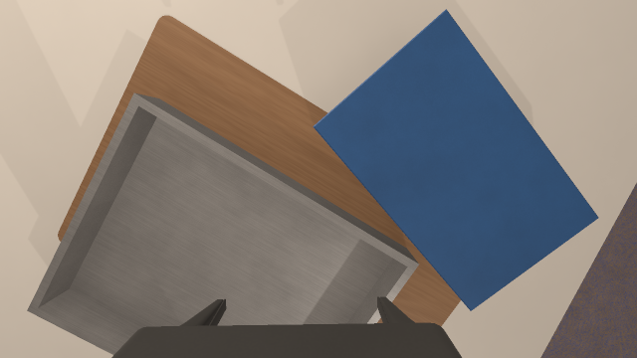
the point at (571, 82) distance from lens - 0.224 m
the tray at (207, 241) distance from lens - 0.243 m
the point at (422, 194) distance from lens - 0.188 m
the point at (115, 248) distance from lens - 0.244 m
the point at (415, 74) distance from lens - 0.175 m
the box at (456, 163) distance from lens - 0.184 m
depth to the point at (490, 134) - 0.181 m
